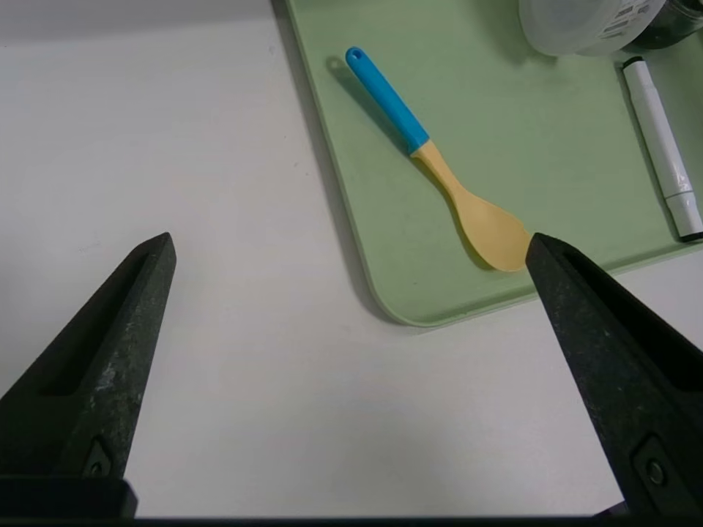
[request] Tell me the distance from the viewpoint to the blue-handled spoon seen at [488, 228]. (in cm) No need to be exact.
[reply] Approximately 33 cm.
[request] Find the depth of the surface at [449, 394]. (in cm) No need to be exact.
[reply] Approximately 30 cm.
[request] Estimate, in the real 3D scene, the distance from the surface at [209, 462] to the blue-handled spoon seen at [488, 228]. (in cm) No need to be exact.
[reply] Approximately 23 cm.
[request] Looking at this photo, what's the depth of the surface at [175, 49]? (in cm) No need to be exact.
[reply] Approximately 29 cm.
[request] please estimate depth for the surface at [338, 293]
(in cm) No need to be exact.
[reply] Approximately 29 cm.
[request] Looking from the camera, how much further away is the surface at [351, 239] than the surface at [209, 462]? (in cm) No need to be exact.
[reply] Approximately 5 cm.
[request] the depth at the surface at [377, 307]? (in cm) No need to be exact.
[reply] Approximately 30 cm.
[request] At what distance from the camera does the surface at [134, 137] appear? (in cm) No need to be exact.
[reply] Approximately 27 cm.
